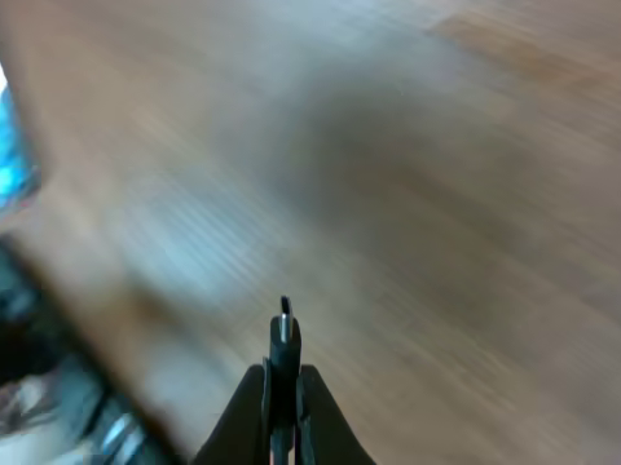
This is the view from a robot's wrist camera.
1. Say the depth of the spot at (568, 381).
8 inches
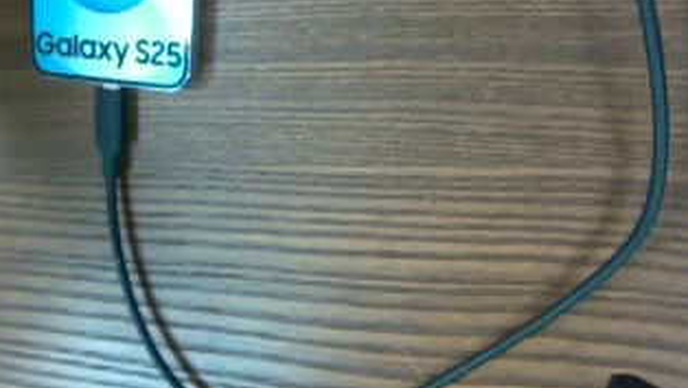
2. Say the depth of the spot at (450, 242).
9 inches
